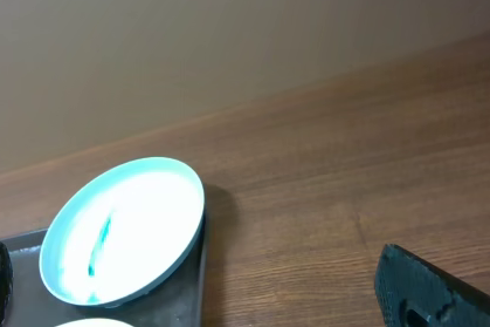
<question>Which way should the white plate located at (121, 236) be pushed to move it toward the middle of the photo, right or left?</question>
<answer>Right.</answer>
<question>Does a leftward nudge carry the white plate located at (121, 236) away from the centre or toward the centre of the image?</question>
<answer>Away from the centre.</answer>
